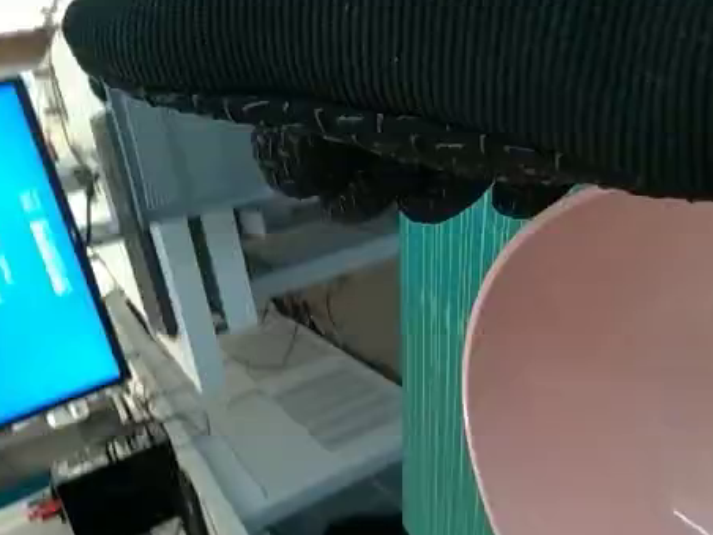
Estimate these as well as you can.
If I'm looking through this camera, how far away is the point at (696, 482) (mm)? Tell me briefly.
I'd estimate 185 millimeters.
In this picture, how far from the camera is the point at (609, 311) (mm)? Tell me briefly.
Looks like 171 millimeters.
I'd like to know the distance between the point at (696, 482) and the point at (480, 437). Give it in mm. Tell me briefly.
roughly 65 millimeters
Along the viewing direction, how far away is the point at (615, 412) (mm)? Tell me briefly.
Looks like 185 millimeters.
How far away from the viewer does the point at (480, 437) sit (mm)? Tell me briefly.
Around 189 millimeters.
